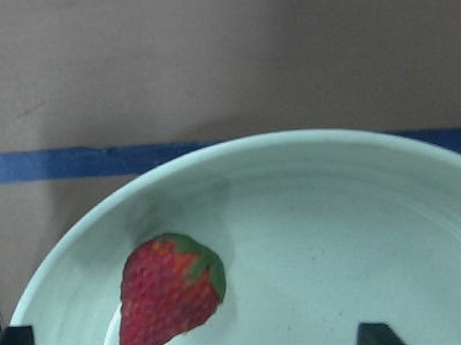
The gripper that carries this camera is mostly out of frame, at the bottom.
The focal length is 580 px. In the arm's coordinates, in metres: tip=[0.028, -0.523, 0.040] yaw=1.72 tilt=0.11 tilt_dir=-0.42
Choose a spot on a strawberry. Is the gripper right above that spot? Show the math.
Strawberry: pixel (173, 288)
Where the gripper would land: (196, 303)
Gap right in the image: about -0.007 m
Gap up in the image: about 0.006 m
Image right, in the arm's axes = (cos(yaw), sin(yaw)) = (cos(1.72), sin(1.72)) = (-0.149, 0.989)
Image up, in the arm's axes = (-sin(yaw), cos(yaw)) = (-0.989, -0.149)
Move = gap right * image right + gap up * image up = -0.007 * (-0.149, 0.989) + 0.006 * (-0.989, -0.149) = (-0.005, -0.008) m
New position = tip + move = (0.028, -0.523) + (-0.005, -0.008) = (0.023, -0.531) m
Distance to move = sqrt((-0.005)^2 + (-0.008)^2) = 0.009 m
Lined up (within 0.02 m)? 0.009 < 0.02, so yes
